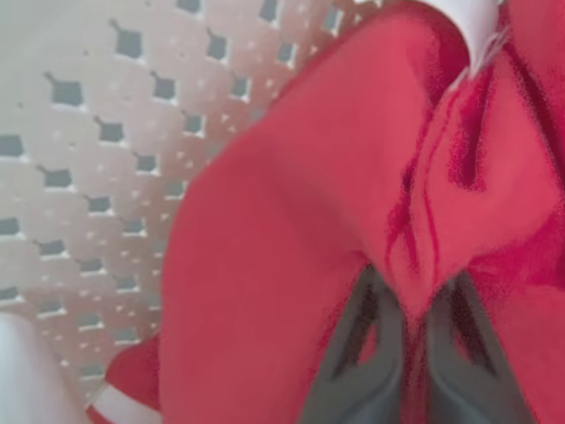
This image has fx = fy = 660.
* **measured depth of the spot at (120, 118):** 0.127 meters
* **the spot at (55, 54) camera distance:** 0.109 meters
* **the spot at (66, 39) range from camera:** 0.107 meters
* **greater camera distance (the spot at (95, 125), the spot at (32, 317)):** the spot at (32, 317)
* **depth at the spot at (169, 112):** 0.134 meters
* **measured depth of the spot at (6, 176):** 0.122 meters
